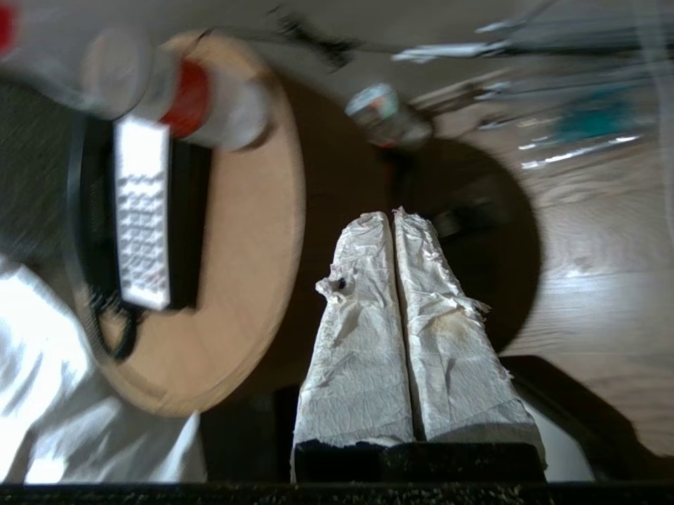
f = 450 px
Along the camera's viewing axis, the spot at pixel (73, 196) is 480 millimeters out.
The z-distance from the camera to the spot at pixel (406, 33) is 677 millimeters.
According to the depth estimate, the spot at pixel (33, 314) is 690 millimeters from the camera.
